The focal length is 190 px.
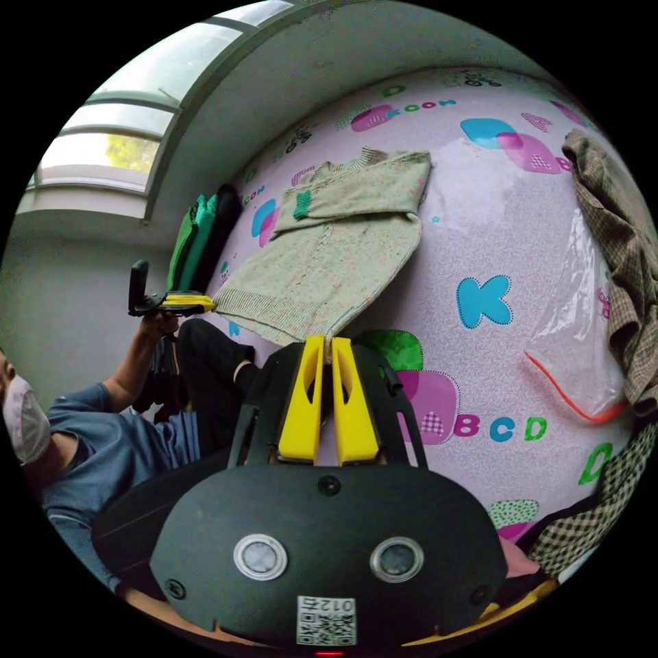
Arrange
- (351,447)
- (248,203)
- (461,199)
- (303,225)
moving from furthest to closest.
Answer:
(248,203) > (303,225) > (461,199) > (351,447)

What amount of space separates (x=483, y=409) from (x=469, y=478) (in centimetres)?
12.1

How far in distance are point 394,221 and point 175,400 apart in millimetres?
1037

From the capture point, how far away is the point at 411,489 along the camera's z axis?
0.041 m

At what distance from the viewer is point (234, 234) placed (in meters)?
0.643

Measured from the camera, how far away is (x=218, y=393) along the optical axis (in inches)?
17.88

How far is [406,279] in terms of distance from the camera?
0.273 meters

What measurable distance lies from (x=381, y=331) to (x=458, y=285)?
5.37 inches

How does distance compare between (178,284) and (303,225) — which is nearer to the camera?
(303,225)

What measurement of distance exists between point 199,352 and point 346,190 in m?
0.559

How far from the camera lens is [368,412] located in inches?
2.80

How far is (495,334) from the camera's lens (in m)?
0.200

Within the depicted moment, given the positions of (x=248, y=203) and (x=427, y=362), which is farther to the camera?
(x=248, y=203)

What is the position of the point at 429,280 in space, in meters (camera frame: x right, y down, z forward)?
(0.147, -0.080, 0.252)

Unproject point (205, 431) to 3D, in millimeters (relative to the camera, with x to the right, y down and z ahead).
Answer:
(-284, 220, 356)

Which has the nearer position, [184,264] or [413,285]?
[413,285]

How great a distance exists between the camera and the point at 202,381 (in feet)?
1.529

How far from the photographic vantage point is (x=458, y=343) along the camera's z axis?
0.229 m

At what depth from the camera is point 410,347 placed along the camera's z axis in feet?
0.888

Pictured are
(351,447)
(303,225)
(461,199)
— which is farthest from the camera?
(303,225)

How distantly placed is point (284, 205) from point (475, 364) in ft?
1.731

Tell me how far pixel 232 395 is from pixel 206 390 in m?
0.083

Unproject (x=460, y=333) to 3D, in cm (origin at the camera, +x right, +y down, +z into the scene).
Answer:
(18.1, -0.3, 22.7)
